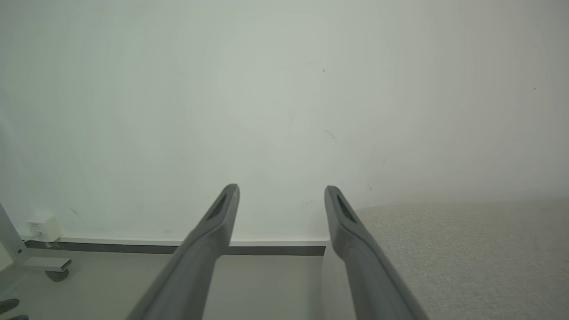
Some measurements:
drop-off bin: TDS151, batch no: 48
### What depth does the camera see the spot at (x=303, y=58) at? (Unit: m)
Roughly 0.529 m.

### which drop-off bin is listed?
The drop-off bin is TDS151.

### Let me know whether the spot at (x=90, y=42) is farther from the camera than 0.34 m.
Yes.

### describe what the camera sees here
Two gripper fingers point toward a plain, lightly scuffed wall, with a light textured surface at the lower right and part of a caster-wheeled stand at the left.

### What's the depth to the small white box near (x=42, y=227)? (Unit: m)
I'd estimate 0.735 m.

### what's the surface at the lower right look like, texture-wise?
fine speckled, fabric-like

### Q: distance between the spot at (x=54, y=108) and the small white box near (x=42, y=227)? (Unit: m)
Approximately 0.447 m.

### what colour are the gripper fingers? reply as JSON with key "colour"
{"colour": "grey"}

